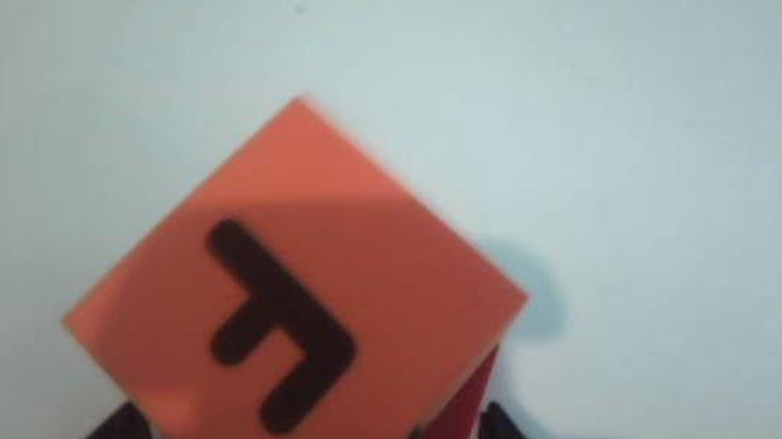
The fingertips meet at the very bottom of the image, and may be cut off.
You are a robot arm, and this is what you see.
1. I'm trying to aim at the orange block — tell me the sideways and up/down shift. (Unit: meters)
Left 0.003 m and up 0.011 m.
